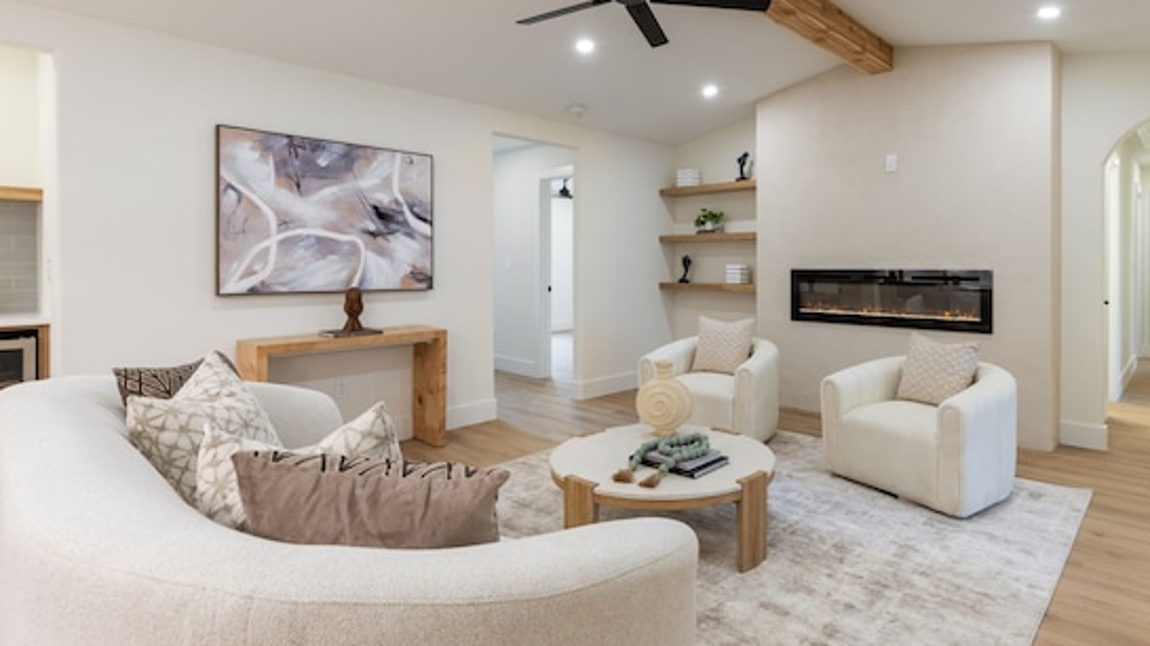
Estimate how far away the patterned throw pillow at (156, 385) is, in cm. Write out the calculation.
Edge pixels: (112, 372), (198, 365)
Physical span ≈ 27.0 cm
Span in the image = √((198 − 112)² + (372 − 365)²) = 86 px
Focal length ≈ 660 px
Distance = focal length × physical span ÷ span in the image = 660 × 27.0 ÷ 86 = 207.2 cm
